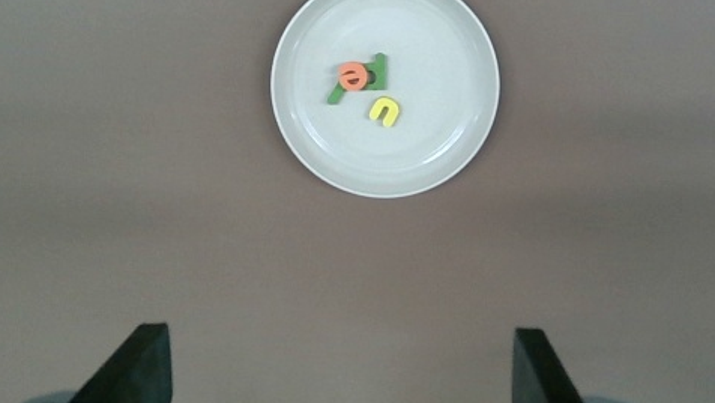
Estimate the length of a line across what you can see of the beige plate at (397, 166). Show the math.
True size ~ 19.9 cm
Opposite edges: (269, 84), (499, 84)
Size in the image = 499 - 269 = 230 px
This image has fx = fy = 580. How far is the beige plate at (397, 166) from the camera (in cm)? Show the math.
Depth = focal length * true size / size in the image = 580 * 19.9 / 230 = 50.2 cm
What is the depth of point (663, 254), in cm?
56.5
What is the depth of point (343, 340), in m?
0.592
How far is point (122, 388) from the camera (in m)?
0.122
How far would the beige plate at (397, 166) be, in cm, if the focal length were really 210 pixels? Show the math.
Depth = focal length * true size / size in the image = 210 * 19.9 / 230 = 18.2 cm
